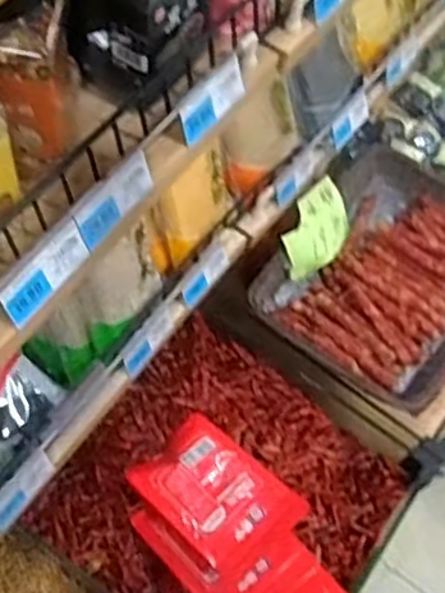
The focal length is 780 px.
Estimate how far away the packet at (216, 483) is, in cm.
100.2
